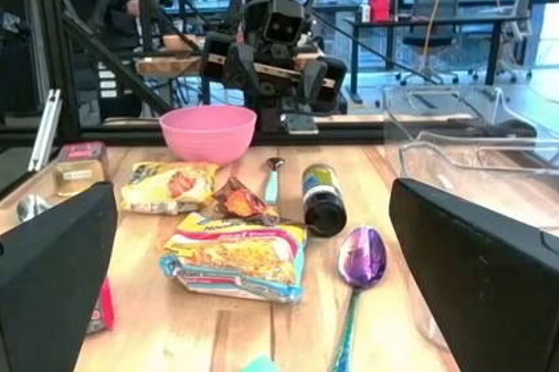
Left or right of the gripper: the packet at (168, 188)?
left

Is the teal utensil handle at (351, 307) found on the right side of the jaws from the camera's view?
yep

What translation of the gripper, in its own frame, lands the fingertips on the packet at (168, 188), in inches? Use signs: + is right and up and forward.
[-3.1, -7.5, 14.4]

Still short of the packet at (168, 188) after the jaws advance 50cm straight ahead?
nope

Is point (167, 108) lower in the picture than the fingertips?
nope

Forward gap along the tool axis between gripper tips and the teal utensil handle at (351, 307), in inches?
7.3

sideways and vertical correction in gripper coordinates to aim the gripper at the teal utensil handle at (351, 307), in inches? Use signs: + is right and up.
[3.7, -8.1]

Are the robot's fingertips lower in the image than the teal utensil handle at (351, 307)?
nope

